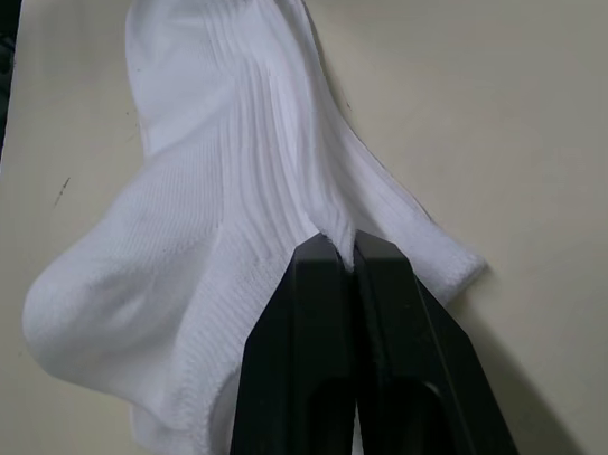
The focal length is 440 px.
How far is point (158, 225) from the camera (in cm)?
11.9
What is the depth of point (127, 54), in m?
0.204
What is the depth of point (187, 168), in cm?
13.4
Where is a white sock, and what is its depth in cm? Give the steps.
Location: (143, 313)
Endpoints: (25, 331), (334, 105)
Apparent span = √((334 − 25)² + (331 − 105)²) = 383 px
Actual span ≈ 10.2 cm
Distance = focal length × actual span ÷ apparent span = 440 × 10.2 ÷ 383 = 11.7 cm
